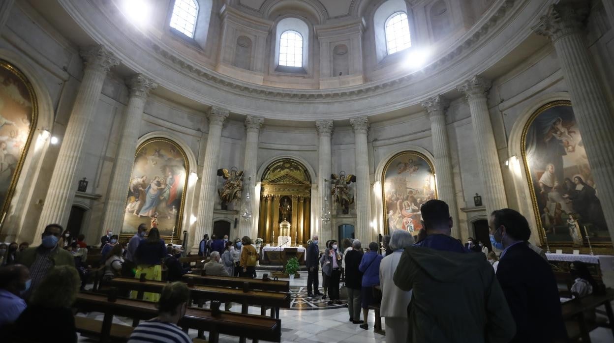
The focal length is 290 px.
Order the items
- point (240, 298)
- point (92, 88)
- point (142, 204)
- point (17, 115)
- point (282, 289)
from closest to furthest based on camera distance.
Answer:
point (240, 298)
point (282, 289)
point (17, 115)
point (92, 88)
point (142, 204)

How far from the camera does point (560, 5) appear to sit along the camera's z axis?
9023 mm

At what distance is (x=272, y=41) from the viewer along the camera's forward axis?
19141mm

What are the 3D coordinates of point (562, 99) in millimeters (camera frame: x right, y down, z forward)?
(8899, -2510, 10109)

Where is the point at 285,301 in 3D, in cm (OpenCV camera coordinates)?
(-29, 170, 378)

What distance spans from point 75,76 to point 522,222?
48.4ft

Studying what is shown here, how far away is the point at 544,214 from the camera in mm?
10305

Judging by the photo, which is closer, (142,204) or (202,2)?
(142,204)

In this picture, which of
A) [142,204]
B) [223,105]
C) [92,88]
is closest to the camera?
[92,88]

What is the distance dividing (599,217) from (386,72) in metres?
12.1

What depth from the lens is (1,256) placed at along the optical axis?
546 centimetres

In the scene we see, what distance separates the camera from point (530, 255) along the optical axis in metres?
1.93

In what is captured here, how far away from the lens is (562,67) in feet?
29.7

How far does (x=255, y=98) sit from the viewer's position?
17062 mm

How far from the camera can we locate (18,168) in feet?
31.0

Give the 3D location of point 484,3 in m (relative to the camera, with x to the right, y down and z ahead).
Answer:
(8.08, -7.65, 13.22)

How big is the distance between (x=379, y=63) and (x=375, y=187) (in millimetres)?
7790

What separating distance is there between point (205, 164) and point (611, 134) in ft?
50.9

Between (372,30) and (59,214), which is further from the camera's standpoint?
(372,30)

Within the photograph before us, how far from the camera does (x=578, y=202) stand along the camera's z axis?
30.0ft

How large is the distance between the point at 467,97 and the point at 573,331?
11.8 meters

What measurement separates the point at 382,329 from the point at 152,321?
13.6 ft
